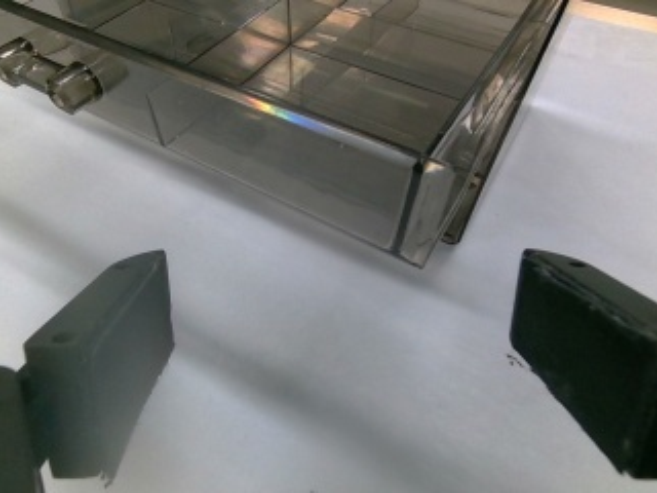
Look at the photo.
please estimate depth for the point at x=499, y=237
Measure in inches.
~7.9 in.
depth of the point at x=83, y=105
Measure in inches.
~4.6 in.
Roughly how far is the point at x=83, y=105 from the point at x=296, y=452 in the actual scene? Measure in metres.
~0.118 m.
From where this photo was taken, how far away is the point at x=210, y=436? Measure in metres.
~0.139 m.
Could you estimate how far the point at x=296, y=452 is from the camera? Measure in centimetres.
~13.8 cm.
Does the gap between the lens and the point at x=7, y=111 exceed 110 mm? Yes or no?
Yes.
